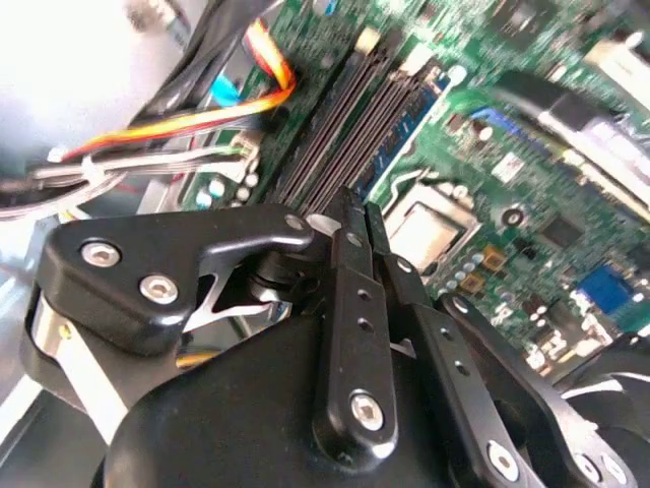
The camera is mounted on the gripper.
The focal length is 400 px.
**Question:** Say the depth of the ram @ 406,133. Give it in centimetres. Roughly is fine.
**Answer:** 16

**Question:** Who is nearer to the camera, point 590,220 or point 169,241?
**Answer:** point 169,241

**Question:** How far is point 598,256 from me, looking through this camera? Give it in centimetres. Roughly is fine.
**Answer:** 23

